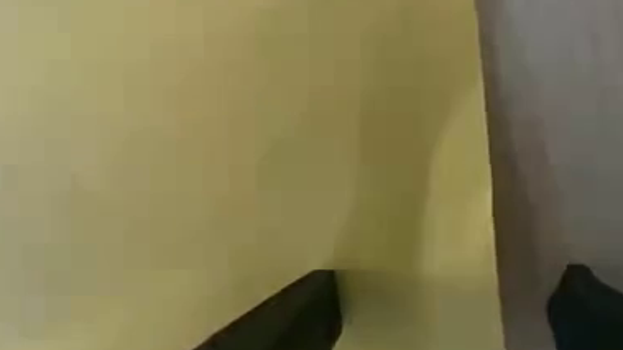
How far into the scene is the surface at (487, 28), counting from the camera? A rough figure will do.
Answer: 10 centimeters, roughly.
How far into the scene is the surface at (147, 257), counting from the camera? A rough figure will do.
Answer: 12 centimeters, roughly.
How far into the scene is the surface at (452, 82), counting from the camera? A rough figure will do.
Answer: 10 centimeters, roughly.
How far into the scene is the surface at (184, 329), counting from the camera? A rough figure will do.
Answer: 12 centimeters, roughly.
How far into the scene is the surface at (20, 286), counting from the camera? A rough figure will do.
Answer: 12 centimeters, roughly.
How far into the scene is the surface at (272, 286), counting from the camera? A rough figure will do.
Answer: 11 centimeters, roughly.
